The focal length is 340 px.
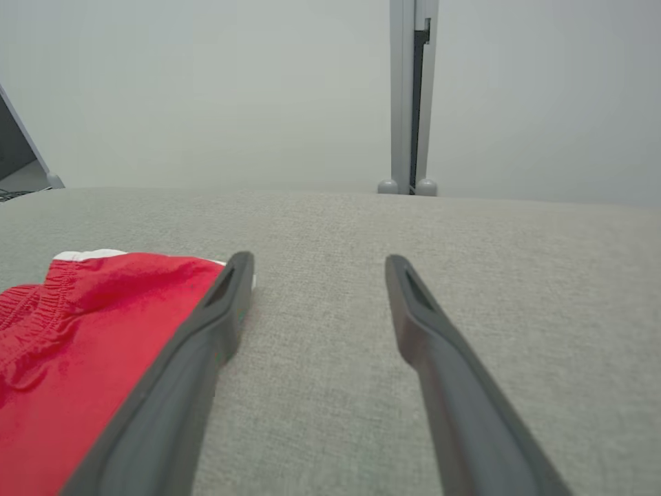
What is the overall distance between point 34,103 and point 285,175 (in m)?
0.677

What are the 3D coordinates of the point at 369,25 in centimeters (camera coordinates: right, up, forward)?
(5.8, 33.6, 50.1)

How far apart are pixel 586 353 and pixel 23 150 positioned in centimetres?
224.1

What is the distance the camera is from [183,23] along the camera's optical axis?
0.572m

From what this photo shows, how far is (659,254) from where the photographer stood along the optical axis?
23.8 centimetres

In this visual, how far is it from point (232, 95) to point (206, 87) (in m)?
0.054

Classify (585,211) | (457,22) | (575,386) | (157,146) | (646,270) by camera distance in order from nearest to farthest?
1. (575,386)
2. (646,270)
3. (585,211)
4. (457,22)
5. (157,146)

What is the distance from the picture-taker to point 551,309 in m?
0.204

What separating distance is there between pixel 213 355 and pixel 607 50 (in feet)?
2.004

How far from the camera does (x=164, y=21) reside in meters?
0.579

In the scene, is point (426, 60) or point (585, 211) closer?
point (585, 211)

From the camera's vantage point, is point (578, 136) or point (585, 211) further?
point (578, 136)

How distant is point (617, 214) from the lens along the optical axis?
0.291 meters

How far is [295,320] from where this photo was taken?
0.700 feet

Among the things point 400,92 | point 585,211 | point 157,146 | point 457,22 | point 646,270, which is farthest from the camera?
point 157,146

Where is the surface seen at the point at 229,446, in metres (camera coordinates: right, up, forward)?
(-0.048, -0.094, 0.157)

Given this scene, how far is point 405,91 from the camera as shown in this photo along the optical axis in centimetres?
54.4

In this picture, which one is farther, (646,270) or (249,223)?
(249,223)

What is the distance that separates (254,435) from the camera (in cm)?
15.9

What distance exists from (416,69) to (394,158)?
0.148 m

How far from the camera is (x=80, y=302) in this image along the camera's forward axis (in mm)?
194

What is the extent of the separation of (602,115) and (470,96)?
0.617 ft

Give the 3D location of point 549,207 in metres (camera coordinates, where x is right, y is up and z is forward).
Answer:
(0.202, 0.037, 0.312)
